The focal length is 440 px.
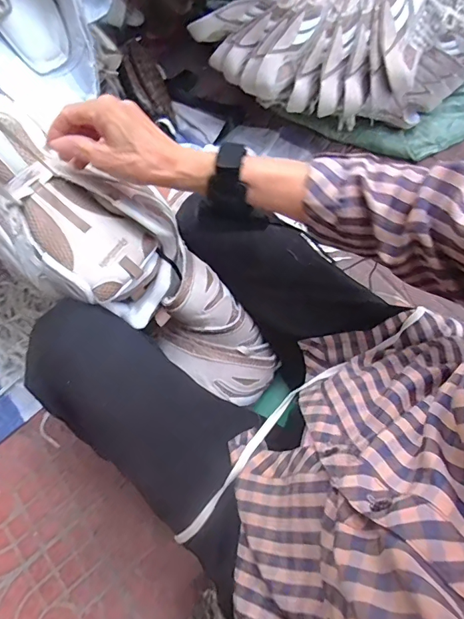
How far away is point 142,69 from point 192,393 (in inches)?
31.50

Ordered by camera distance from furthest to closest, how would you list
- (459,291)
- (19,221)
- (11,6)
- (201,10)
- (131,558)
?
(201,10) > (131,558) > (11,6) > (19,221) > (459,291)

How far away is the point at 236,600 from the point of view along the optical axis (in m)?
0.38

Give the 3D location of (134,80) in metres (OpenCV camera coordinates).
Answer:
(-0.214, -0.505, 0.932)

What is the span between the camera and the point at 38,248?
0.40 meters

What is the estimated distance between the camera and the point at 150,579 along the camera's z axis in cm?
80.2

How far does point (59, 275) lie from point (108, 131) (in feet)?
0.46

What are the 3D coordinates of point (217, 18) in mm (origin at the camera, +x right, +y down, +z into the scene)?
(-29, -566, 808)

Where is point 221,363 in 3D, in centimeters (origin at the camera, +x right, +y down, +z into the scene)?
(-1.2, 6.2, 51.6)

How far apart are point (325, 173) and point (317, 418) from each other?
20.5 centimetres

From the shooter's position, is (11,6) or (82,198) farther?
(11,6)

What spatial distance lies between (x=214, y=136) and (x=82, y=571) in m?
0.92

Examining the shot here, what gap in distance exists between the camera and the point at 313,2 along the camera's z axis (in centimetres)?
75.2

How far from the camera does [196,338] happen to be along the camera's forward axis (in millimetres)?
517

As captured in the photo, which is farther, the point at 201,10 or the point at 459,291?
the point at 201,10

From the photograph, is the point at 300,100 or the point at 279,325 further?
the point at 300,100

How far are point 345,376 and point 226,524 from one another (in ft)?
0.56

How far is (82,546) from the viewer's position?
0.82m

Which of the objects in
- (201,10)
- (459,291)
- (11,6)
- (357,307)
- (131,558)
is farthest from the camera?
(201,10)

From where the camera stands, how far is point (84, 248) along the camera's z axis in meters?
0.41

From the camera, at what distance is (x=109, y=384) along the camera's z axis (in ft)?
1.44

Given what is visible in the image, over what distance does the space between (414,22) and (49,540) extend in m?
1.14

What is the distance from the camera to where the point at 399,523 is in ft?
0.73
